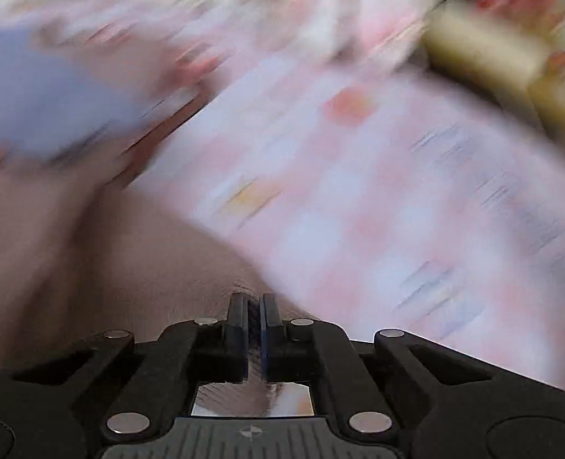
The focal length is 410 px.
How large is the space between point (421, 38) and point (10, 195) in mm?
379

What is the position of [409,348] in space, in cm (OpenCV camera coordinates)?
(2.8, 2.6, 8.5)

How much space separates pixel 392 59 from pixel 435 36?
8.4cm

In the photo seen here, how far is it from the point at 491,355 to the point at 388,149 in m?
0.171

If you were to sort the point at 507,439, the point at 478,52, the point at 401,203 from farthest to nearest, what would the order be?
the point at 478,52, the point at 401,203, the point at 507,439

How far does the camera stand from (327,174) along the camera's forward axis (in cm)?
27.8

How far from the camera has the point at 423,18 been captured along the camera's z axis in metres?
0.349

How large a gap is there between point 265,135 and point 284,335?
21.6cm

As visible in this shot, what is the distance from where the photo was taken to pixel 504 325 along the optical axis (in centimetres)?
22.4

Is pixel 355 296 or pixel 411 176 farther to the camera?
pixel 411 176

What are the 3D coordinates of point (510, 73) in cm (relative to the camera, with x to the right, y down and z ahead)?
(24.1, -15.7, 36.0)

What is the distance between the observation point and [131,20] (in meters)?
0.386

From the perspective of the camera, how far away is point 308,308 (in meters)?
0.211

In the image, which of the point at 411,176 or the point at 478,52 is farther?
the point at 478,52

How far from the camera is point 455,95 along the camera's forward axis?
386mm

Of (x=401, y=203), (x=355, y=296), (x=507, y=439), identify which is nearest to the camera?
(x=507, y=439)

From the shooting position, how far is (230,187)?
0.835ft

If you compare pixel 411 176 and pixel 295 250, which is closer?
pixel 295 250

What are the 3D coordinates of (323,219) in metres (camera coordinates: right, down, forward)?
(0.025, -0.006, 0.252)

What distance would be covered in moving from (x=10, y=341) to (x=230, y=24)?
0.373 m

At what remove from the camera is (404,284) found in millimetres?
231

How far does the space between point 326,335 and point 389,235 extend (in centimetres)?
17.0

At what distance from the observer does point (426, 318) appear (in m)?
0.219
